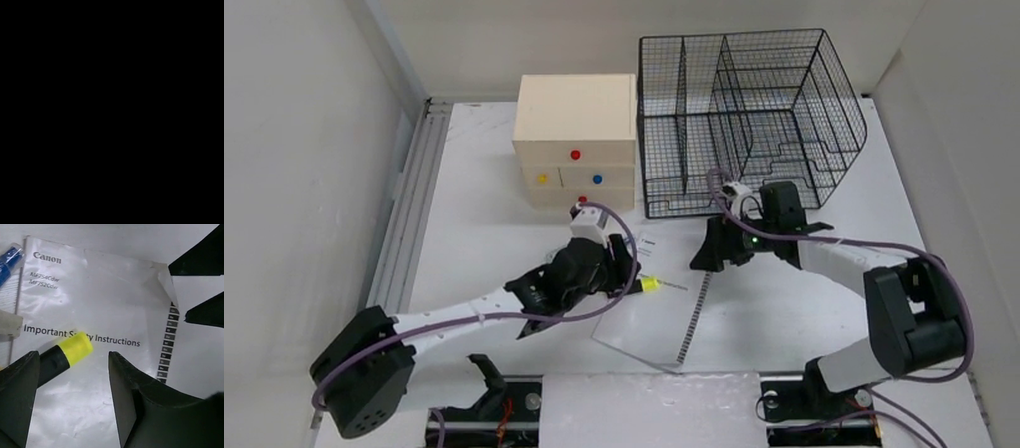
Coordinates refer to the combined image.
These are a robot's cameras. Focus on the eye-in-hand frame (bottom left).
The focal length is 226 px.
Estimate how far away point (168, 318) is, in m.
0.29
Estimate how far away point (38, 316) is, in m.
0.24
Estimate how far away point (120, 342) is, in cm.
28.3
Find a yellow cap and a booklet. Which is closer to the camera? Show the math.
Yellow cap: pixel (68, 352), depth ≈ 22.7 cm
Booklet: pixel (102, 300), depth ≈ 27.6 cm
Depths: 22.7 < 27.6
Answer: yellow cap
